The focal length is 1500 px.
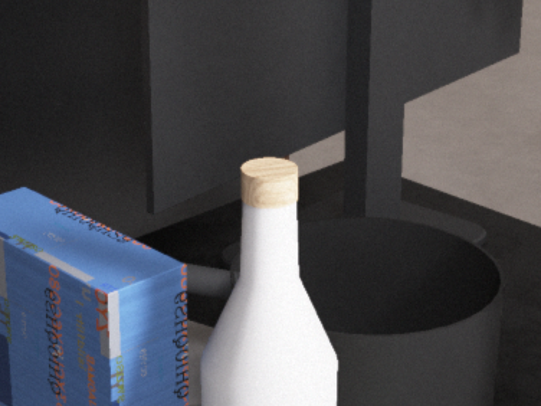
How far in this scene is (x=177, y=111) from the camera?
45.37 inches

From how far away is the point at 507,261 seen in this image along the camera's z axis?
1.389 meters

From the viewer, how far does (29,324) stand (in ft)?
2.959

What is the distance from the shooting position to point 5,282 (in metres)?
0.910

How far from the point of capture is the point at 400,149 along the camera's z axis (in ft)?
4.482

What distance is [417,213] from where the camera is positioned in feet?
4.800

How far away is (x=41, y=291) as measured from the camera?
88.2 cm
